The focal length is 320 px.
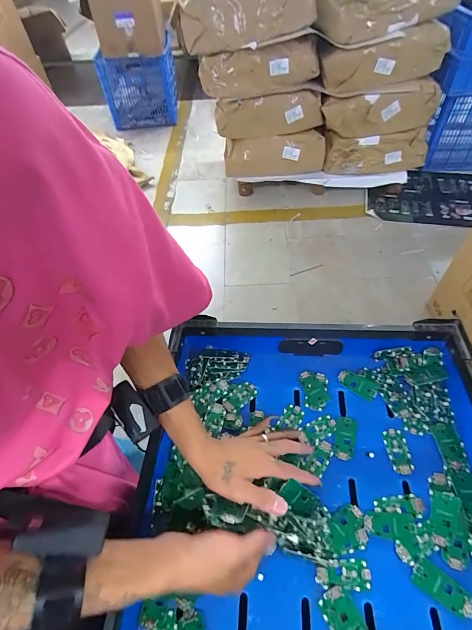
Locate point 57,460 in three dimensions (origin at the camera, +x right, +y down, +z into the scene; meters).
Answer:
(-0.180, 0.148, 0.324)

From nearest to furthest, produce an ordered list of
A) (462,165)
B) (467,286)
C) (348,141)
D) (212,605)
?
1. (212,605)
2. (467,286)
3. (348,141)
4. (462,165)

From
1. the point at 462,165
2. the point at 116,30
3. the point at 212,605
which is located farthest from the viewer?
the point at 116,30

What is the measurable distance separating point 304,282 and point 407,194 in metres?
0.991

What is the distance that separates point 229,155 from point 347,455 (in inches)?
64.31

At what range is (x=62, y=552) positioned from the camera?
0.266 metres

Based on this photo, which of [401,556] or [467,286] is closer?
[401,556]

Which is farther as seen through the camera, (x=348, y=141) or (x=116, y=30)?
(x=116, y=30)

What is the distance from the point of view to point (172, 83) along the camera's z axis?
92.37 inches

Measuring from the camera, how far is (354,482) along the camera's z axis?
0.443m

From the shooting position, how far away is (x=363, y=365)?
546mm

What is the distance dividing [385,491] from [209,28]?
1.757 metres

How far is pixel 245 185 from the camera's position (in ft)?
5.931

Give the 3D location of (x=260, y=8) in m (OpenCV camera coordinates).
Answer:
(0.099, -1.193, 1.325)

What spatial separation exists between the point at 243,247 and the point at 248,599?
137.6cm

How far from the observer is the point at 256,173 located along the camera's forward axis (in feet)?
5.668

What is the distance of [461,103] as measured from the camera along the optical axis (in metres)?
1.655

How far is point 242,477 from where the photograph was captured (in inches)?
14.84

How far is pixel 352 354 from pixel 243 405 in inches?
8.35

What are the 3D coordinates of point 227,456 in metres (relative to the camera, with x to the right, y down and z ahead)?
(-0.009, 0.177, 0.394)

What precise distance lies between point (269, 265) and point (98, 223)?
1.285 metres

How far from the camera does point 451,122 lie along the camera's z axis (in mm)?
1756

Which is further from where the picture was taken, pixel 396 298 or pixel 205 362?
pixel 396 298
